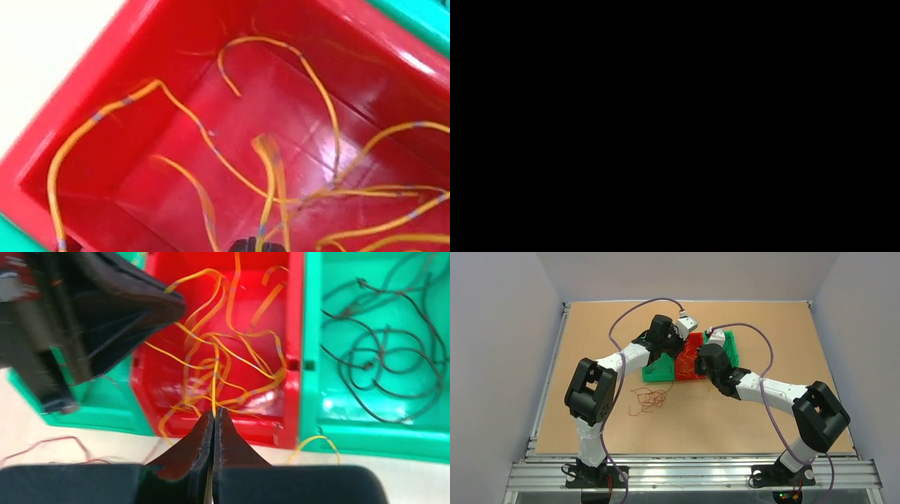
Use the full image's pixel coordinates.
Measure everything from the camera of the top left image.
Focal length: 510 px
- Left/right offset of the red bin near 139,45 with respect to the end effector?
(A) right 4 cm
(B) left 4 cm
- B
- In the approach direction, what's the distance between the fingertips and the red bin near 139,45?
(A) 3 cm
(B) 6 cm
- B
